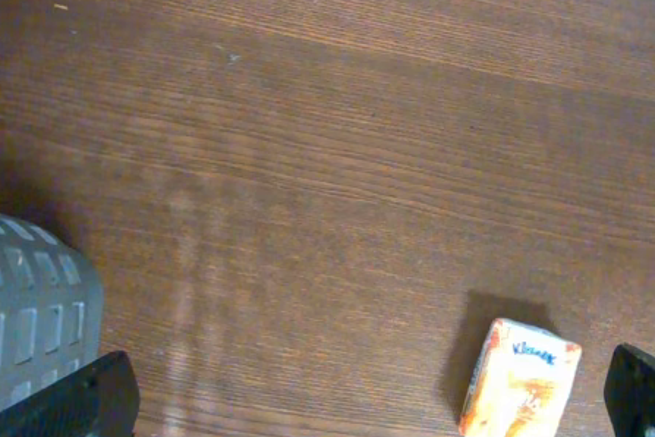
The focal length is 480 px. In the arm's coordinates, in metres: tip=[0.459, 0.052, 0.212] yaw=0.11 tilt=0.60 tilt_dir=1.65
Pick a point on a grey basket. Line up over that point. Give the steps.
Grey basket: pixel (3, 292)
Where the gripper would land: (368, 305)
Gap right in the image ~ -0.160 m
Gap up in the image ~ 0.011 m
Image right, in the arm's axes = (cos(yaw), sin(yaw)) = (cos(0.11), sin(0.11)) = (0.994, 0.110)
Image up, in the arm's axes = (-sin(yaw), cos(yaw)) = (-0.110, 0.994)
Move = gap right * image right + gap up * image up = -0.160 * (0.994, 0.110) + 0.011 * (-0.110, 0.994) = (-0.160, -0.007) m
New position = tip + move = (0.459, 0.052) + (-0.160, -0.007) = (0.299, 0.045) m
Distance to move = sqrt((-0.160)**2 + (-0.007)**2) = 0.160 m
Lined up to begin with (within 0.02 m)? 0.160 >= 0.02, so no
